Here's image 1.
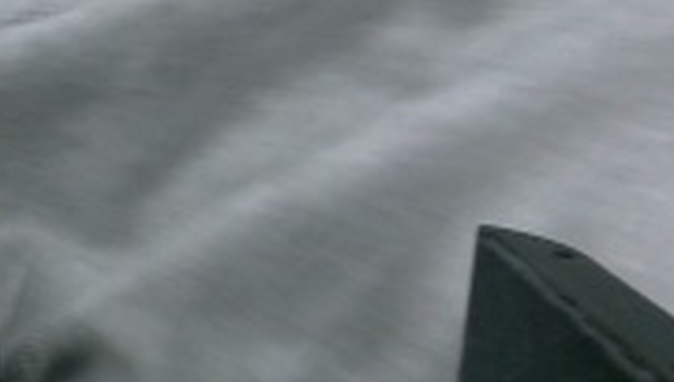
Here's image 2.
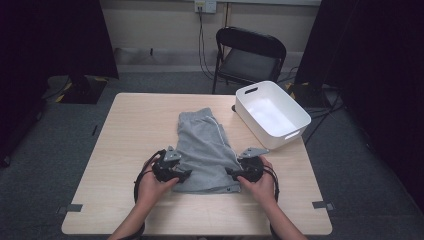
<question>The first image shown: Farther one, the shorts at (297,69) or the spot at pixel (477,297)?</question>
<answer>The shorts at (297,69), I'd say.</answer>
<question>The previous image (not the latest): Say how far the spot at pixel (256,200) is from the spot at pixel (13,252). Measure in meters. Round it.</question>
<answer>About 0.03 meters, straight-line.</answer>
